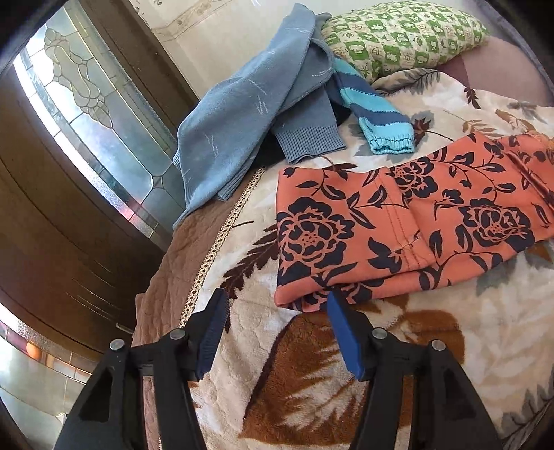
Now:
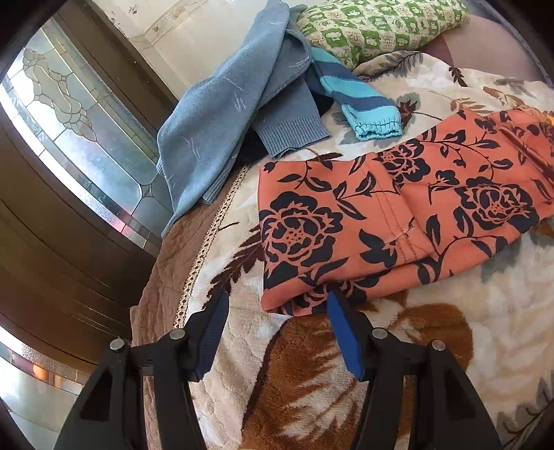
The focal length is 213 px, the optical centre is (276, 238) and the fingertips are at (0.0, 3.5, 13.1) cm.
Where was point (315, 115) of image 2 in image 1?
[333, 125]
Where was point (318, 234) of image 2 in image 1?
[330, 239]
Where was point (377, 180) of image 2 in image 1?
[388, 193]
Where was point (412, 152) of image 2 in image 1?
[423, 169]
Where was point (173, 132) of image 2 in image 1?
[194, 127]
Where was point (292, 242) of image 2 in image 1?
[307, 244]
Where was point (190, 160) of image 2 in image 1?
[208, 157]
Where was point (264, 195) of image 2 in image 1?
[282, 198]
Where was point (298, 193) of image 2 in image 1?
[314, 199]
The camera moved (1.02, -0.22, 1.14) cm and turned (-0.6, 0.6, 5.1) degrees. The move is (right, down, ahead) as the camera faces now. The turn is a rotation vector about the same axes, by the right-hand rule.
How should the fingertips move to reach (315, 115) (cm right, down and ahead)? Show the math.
Match in image 1: (333, 125)
Lens distortion: too large to triangulate
Depth by eye ~ 26.8 cm
Right of the camera ~ 5.8 cm
Down from the camera ~ -17.8 cm
From the fingertips = (right, down, depth) - fingertips = (5.8, -17.8, 26.8) - (0.0, 3.5, 13.1) = (5.8, -21.3, 13.7) cm
Between the fingers? no
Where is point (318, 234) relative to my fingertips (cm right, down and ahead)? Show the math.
Match in image 1: (330, 239)
Lens distortion: too large to triangulate
Depth by eye ~ 13.6 cm
Right of the camera = (x - centre x) * depth / focal length = (318 - 276) * 13.6 / 213 = 2.7 cm
Down from the camera = (y - centre y) * depth / focal length = (234 - 238) * 13.6 / 213 = -0.3 cm
From the fingertips = (right, down, depth) - fingertips = (2.7, -0.3, 13.6) - (0.0, 3.5, 13.1) = (2.7, -3.8, 0.5) cm
Between the fingers? no
